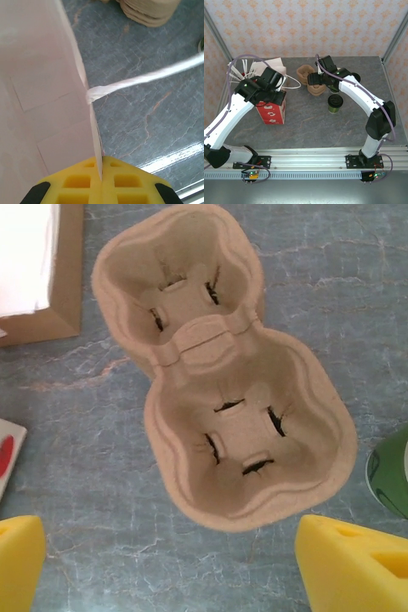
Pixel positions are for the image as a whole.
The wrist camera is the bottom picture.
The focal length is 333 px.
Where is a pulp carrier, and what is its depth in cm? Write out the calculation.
Pixel: (226, 382)
Opposite edges: (145, 404), (286, 333)
Size in pixels = sqrt((286 - 145)^2 + (404 - 333)^2) = 158 px
True size: about 9.2 cm
Depth = focal length * true size / size in pixels = 333 * 9.2 / 158 = 19.4 cm
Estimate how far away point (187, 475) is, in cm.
18.5
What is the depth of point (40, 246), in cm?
30.8
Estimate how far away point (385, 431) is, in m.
0.266
